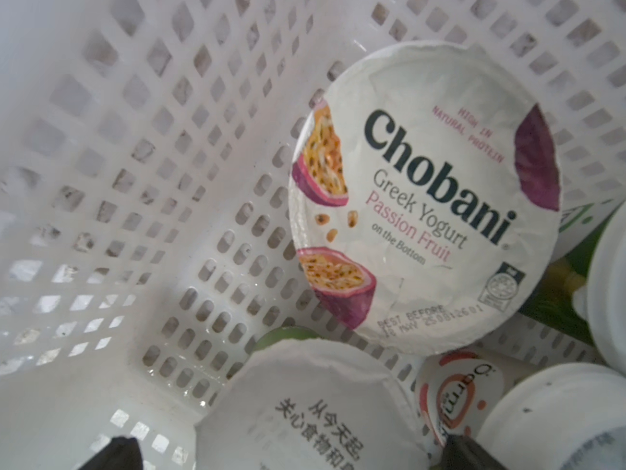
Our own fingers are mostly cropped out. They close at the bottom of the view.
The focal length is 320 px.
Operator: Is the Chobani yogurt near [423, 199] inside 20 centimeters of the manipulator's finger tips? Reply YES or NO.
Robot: YES
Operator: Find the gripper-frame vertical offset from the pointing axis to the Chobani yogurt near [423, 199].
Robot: up by 5.7 centimeters
